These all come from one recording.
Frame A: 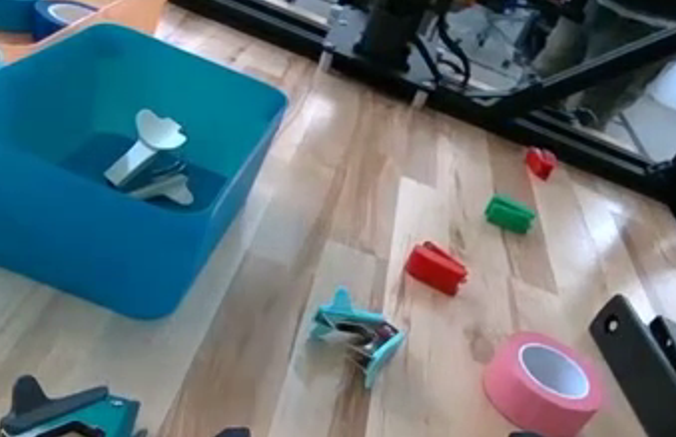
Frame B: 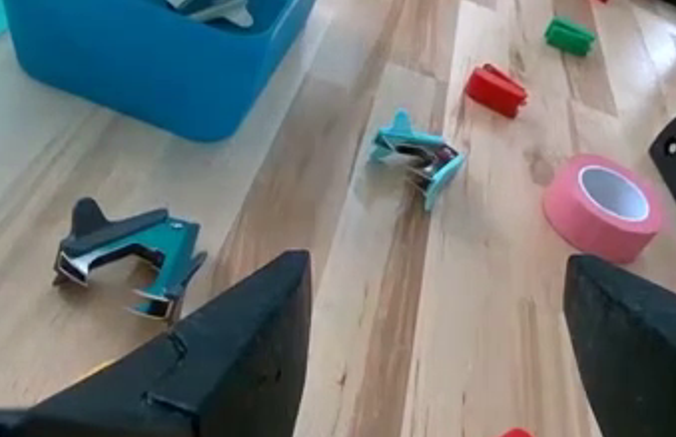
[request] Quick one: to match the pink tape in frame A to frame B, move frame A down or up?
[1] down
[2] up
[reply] [2] up
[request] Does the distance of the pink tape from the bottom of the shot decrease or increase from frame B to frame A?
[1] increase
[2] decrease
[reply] [2] decrease
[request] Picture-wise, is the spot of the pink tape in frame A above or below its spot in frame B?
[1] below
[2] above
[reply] [1] below
